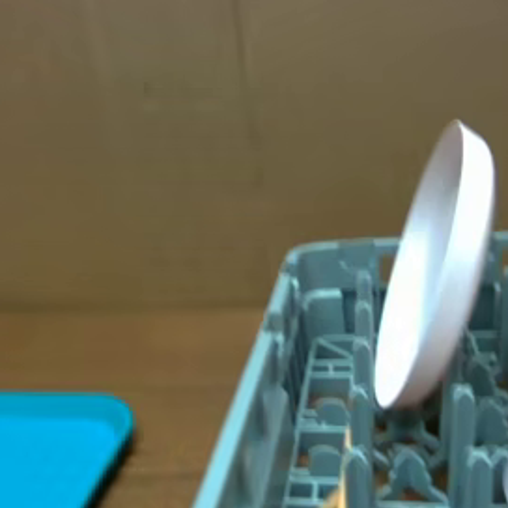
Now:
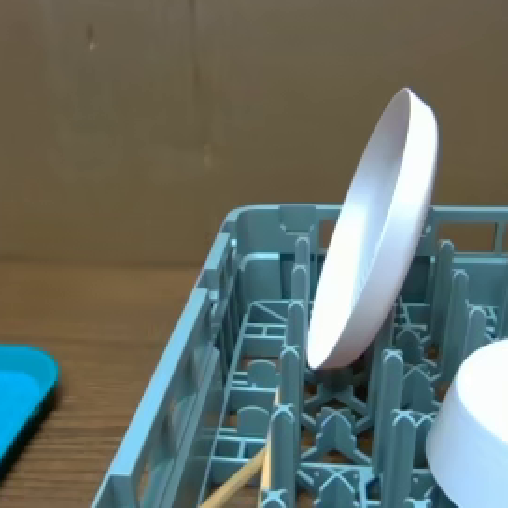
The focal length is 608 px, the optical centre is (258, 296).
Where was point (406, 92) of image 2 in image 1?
[458, 127]
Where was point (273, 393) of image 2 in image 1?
[344, 433]
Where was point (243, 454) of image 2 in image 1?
[318, 495]
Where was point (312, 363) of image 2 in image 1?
[381, 402]
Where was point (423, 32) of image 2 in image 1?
[470, 62]
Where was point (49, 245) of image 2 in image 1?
[117, 294]
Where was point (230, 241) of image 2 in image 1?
[291, 282]
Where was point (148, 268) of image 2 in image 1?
[212, 310]
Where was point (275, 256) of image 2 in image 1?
[337, 293]
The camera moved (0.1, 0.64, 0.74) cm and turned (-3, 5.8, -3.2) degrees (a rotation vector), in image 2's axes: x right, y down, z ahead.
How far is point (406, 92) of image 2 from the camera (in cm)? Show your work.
In image 1: (458, 127)
Lens distortion: small
Without the rotation = (458, 127) rotated by (3, -5.8, 3.2) degrees = (404, 107)
Shift in y = 107 - 92 = 15 px
Pixels from centre = 107 - 296 = -189 px
Depth = (focal length * move down - pixels from centre * move ahead) / shift = (608 * 0.64 - (-189) * 0.74) / 15 = (389.12 - (-139.86)) / 15 = 528.98 / 15 = 35.3 cm
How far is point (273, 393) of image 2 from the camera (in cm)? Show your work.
In image 1: (344, 433)
Lens distortion: small
Without the rotation = (344, 433) rotated by (3, -5.8, 3.2) degrees = (275, 402)
Shift in y = 402 - 393 = 9 px, too small to triangulate
Depth by eye ~ 40.3 cm
